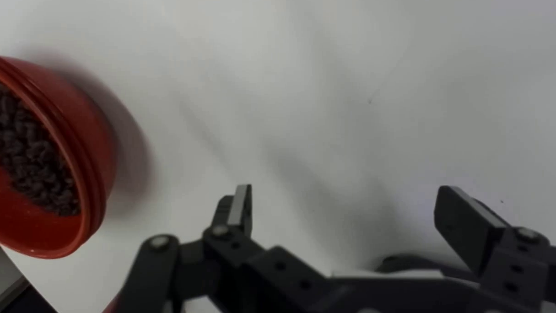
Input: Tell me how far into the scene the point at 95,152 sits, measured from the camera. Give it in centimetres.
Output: 23.1 centimetres
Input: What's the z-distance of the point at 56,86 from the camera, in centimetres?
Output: 23.1 centimetres
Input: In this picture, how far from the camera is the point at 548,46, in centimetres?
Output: 16.6 centimetres
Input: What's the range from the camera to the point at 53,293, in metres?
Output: 0.483 metres
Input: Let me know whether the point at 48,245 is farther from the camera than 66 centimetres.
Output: No
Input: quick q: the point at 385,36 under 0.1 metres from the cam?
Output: No
